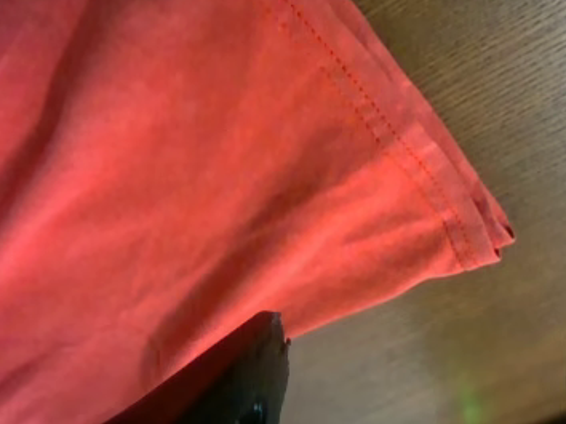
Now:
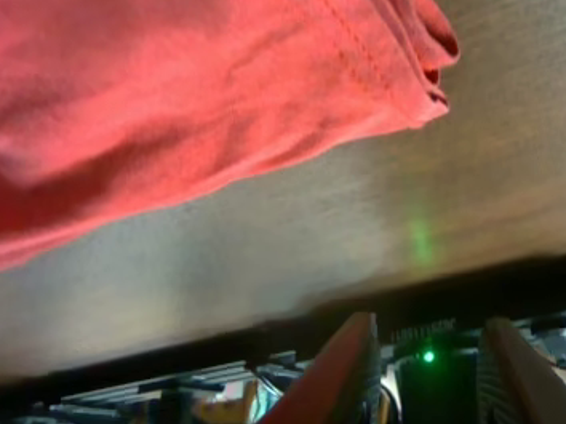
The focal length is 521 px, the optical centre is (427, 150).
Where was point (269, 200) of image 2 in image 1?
[344, 353]
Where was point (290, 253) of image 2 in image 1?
[354, 413]
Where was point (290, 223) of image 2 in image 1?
[358, 377]
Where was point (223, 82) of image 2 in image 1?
[332, 242]
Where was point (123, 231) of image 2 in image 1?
hidden
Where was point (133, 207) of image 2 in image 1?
hidden
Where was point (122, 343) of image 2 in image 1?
out of view
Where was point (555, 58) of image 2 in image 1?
[562, 213]
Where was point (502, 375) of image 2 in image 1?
on the gripper
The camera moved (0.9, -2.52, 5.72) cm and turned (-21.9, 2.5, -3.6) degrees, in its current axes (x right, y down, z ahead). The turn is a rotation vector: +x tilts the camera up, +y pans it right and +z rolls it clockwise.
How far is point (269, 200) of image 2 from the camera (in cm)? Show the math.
Match in image 1: (344, 353)
Lens distortion: small
Corrected for the turn = (344, 353) rotated by (21.9, -2.5, 3.6) degrees = (321, 139)
Shift in y = 139 − 200 = -61 px
Pixels from centre = 139 − 150 = -11 px
Depth = (focal length × move down − pixels from centre × move ahead) / shift = (521 × (-2.52) − (-11) × 5.72) / (-61) = (-1312.92 − (-62.92)) / (-61) = -1250 / (-61) = 20.5 cm
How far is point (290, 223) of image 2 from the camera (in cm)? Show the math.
Match in image 1: (358, 377)
Lens distortion: small
Corrected for the turn = (358, 377) rotated by (21.9, -2.5, 3.6) degrees = (334, 161)
Shift in y = 161 − 223 = -62 px
Pixels from centre = 161 − 150 = 11 px
Depth = (focal length × move down − pixels from centre × move ahead) / shift = (521 × (-2.52) − 11 × 5.72) / (-62) = (-1312.92 − 62.92) / (-62) = -1375.84 / (-62) = 22.2 cm
